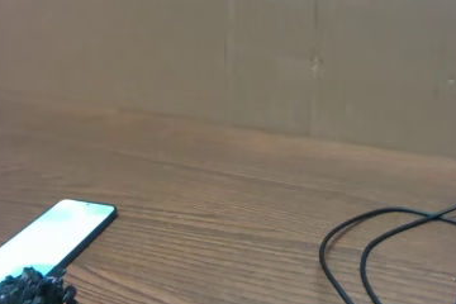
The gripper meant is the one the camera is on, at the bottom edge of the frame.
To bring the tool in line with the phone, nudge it left.
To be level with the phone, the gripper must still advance 10.0 inches.
